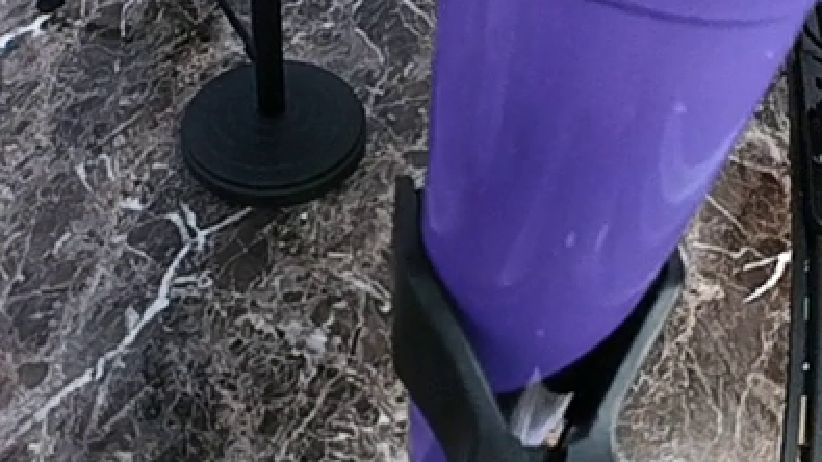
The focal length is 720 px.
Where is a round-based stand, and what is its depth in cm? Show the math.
Pixel: (254, 159)
Endpoints: (182, 133), (365, 133)
Apparent span = 365 - 182 = 183 px
Real span: about 10.8 cm
Distance from the camera = focal length * real span / apparent span = 720 * 10.8 / 183 = 42.5 cm
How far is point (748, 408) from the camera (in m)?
0.33
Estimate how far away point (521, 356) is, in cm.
9.6
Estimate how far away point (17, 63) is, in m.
0.45
